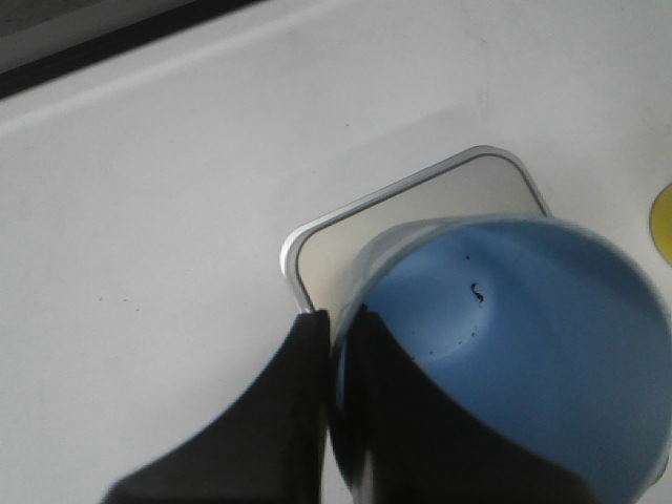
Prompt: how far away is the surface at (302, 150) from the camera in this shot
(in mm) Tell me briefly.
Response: The distance between the lens and the surface at (302, 150) is 313 millimeters.

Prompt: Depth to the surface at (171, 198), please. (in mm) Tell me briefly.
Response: In camera coordinates, the surface at (171, 198) has a depth of 304 millimeters.

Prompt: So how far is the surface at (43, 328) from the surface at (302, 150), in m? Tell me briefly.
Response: Going straight from the surface at (43, 328) to the surface at (302, 150) covers 0.176 meters.

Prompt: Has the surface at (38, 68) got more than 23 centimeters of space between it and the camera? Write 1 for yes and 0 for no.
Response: 1

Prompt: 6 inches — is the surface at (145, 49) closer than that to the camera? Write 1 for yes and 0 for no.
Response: 0

